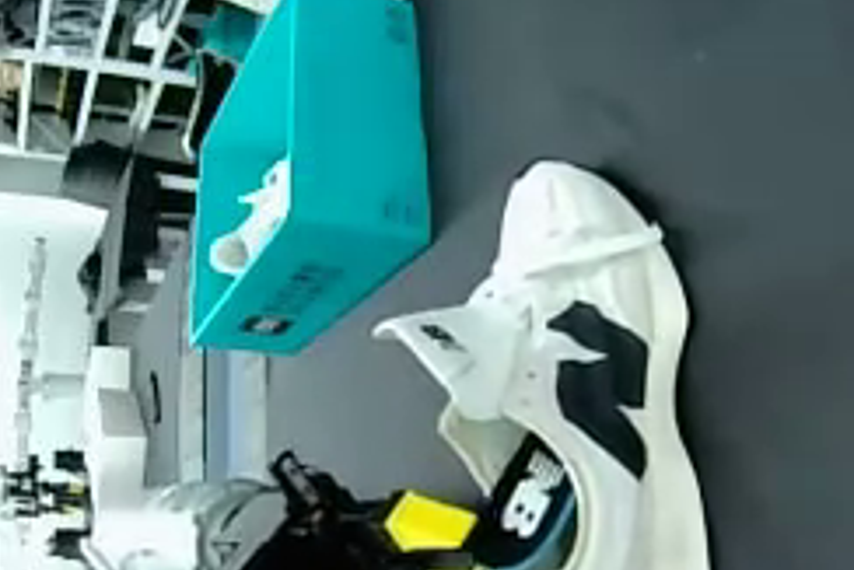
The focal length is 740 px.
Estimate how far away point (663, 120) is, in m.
0.423
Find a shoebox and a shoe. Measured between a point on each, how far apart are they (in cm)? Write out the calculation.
Shoebox: at (327, 96), depth ≈ 63.5 cm
Shoe: at (561, 354), depth ≈ 38.2 cm
Gap across the image ≈ 29.8 cm
Depth gap = 63.5 - 38.2 = 25.3 cm
Total distance = √(gap across the image² + depth gap²) = √(29.8² + 25.3²) = 39.1 cm
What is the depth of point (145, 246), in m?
3.564
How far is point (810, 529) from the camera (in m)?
0.322
